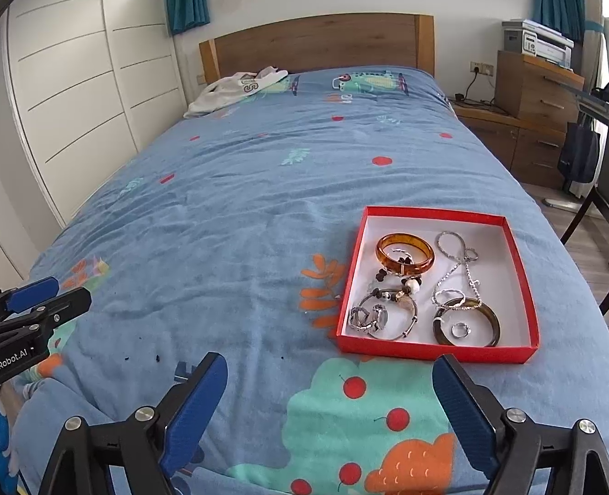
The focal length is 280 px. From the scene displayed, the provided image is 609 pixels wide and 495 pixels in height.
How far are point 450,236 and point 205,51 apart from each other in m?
2.100

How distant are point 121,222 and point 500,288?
73.0cm

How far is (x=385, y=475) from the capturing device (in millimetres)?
166

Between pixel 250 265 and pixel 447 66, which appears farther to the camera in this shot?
pixel 447 66

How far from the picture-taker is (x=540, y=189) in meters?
1.311

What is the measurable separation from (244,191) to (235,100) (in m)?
1.115

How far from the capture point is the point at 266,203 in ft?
1.611

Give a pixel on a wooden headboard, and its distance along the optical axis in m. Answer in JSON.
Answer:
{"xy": [319, 44], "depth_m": 1.474}

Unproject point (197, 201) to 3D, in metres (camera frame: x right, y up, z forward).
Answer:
(-0.219, 0.098, 0.549)

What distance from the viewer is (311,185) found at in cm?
52.1

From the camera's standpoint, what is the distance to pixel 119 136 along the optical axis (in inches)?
52.44

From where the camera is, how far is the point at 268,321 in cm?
30.7

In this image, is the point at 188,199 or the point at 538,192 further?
the point at 538,192

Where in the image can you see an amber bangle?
(405, 251)

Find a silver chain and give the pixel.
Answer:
(456, 259)

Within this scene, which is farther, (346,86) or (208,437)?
(346,86)

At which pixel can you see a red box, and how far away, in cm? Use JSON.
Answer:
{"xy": [520, 269], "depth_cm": 25.4}

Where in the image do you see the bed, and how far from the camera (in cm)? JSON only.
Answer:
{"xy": [255, 204], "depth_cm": 49.5}

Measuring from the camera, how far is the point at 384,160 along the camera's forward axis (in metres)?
0.583

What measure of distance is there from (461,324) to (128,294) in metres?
0.474

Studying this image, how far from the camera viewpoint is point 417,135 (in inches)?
27.76

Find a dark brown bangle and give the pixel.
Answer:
(468,323)

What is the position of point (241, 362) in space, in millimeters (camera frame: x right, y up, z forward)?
(-68, -119, 276)
